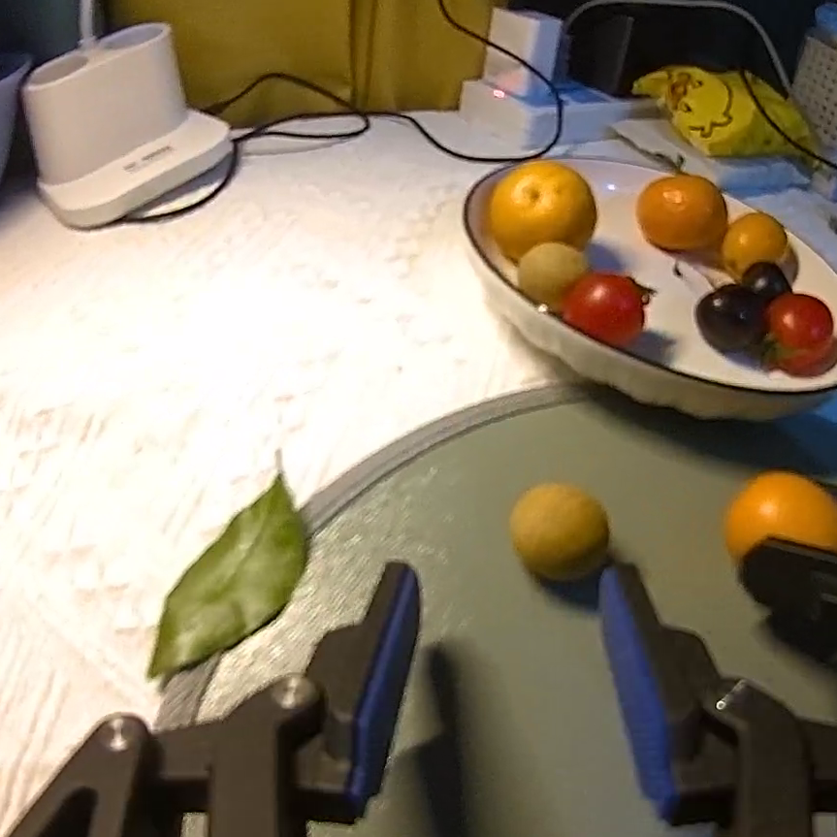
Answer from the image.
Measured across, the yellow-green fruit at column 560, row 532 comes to 2.4 centimeters.
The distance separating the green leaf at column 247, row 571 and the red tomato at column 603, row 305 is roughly 13.6 centimeters.
